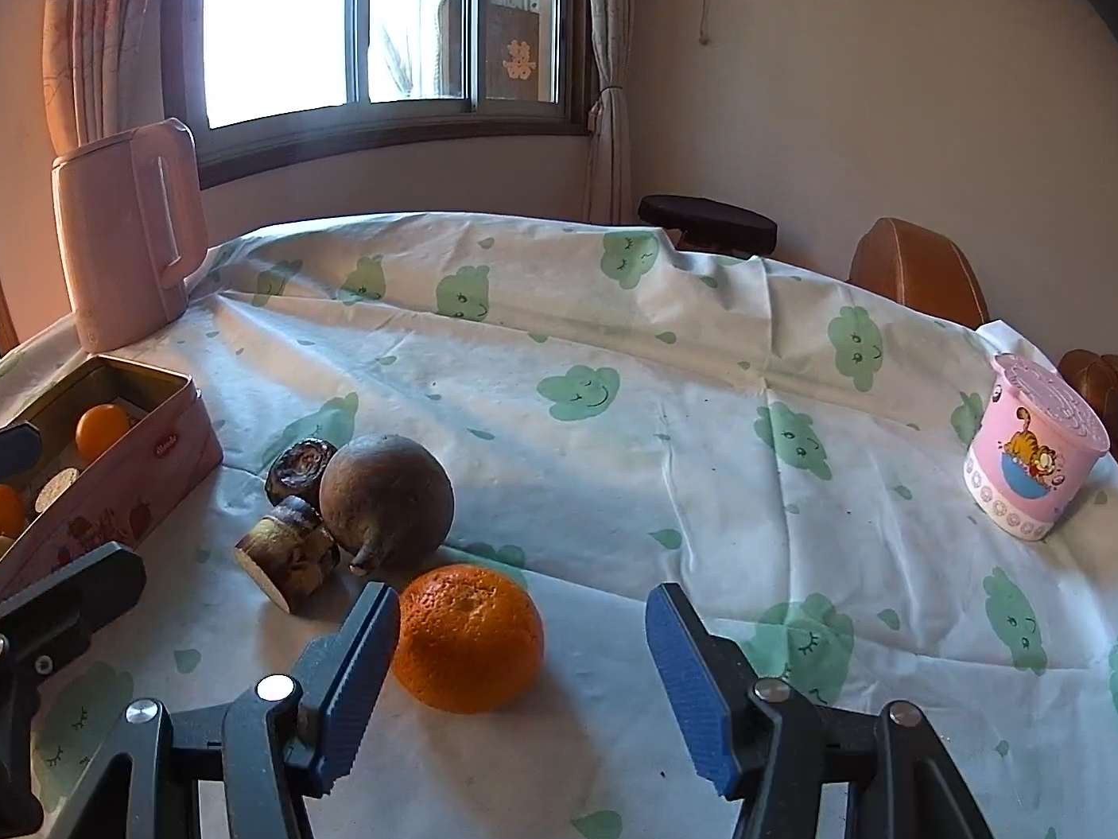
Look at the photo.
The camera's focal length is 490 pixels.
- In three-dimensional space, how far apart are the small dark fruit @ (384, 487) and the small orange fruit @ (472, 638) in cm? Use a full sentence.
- The actual distance between the small dark fruit @ (384, 487) and the small orange fruit @ (472, 638) is close to 5.9 cm.
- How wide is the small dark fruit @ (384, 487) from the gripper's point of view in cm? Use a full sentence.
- Side to side, the width of the small dark fruit @ (384, 487) is about 4.4 cm.
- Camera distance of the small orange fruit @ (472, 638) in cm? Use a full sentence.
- In this image, the depth of the small orange fruit @ (472, 638) is roughly 12.2 cm.
